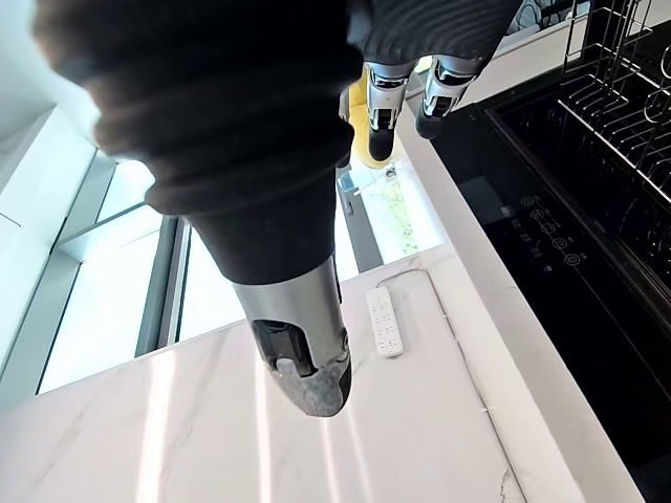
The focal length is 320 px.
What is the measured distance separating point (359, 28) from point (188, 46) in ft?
0.107

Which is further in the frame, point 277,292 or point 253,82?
point 277,292

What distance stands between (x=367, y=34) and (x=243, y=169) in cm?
3.7

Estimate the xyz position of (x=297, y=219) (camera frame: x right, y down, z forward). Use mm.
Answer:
(-6, -8, 58)

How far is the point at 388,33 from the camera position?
8.3cm

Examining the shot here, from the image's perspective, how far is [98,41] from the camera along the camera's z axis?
0.043 m

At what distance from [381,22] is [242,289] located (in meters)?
0.074

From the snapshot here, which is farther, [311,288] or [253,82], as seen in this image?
[311,288]

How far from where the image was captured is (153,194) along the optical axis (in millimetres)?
59

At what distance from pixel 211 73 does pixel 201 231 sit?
0.031 m

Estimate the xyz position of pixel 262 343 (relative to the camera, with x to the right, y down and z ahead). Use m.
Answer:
(-0.016, 0.020, 0.077)

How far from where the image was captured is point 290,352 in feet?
0.248

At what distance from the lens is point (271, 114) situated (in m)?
0.050

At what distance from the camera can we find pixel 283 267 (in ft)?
0.210

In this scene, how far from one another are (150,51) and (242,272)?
4.0cm

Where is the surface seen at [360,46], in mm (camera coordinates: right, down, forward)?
(6, -41, 61)

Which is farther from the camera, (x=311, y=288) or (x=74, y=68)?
(x=311, y=288)

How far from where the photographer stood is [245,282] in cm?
6.9

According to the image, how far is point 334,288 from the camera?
0.076 metres

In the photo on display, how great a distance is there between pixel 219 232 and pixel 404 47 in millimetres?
76

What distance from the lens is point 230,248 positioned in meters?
0.065
